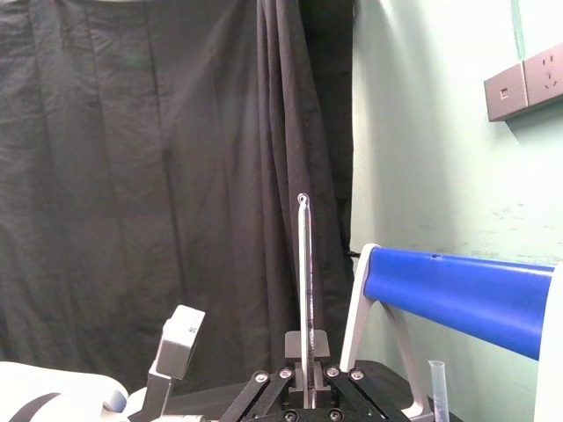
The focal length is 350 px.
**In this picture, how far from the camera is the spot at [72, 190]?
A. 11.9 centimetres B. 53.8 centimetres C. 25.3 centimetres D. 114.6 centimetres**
D

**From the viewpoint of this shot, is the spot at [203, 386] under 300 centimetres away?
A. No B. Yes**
B

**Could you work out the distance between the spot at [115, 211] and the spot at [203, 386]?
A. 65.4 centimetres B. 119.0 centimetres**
A

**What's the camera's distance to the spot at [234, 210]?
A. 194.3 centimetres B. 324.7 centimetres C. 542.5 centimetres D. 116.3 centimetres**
D

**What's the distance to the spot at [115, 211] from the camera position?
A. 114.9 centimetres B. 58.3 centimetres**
A

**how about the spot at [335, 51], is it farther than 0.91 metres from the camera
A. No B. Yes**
B

